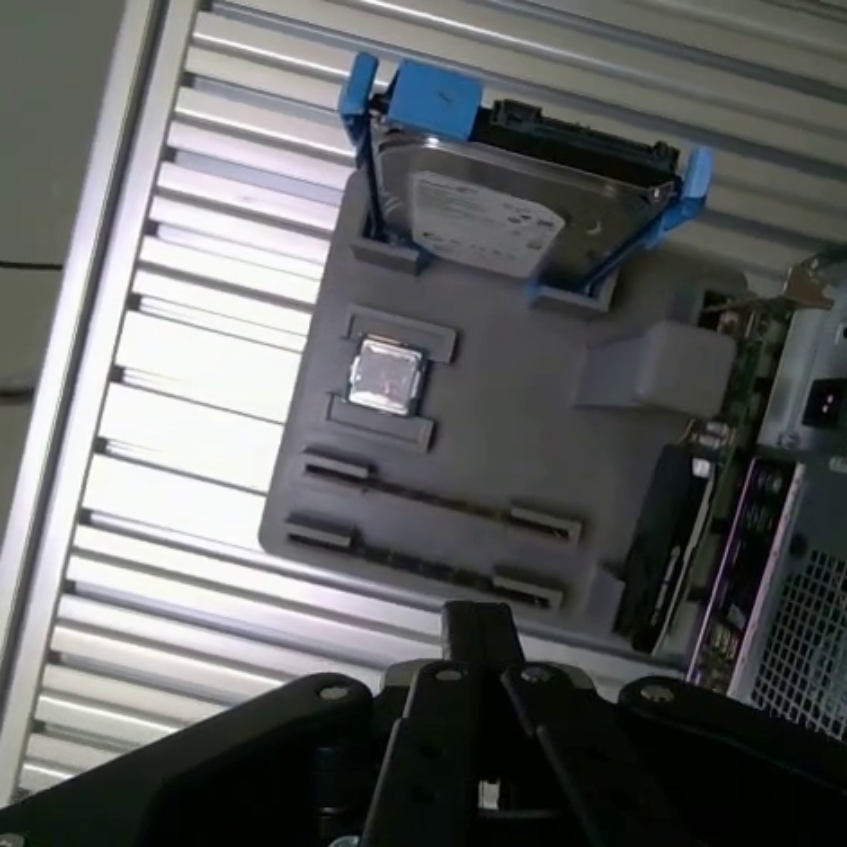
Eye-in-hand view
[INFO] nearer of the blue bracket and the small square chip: the blue bracket
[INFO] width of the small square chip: 0.035 m
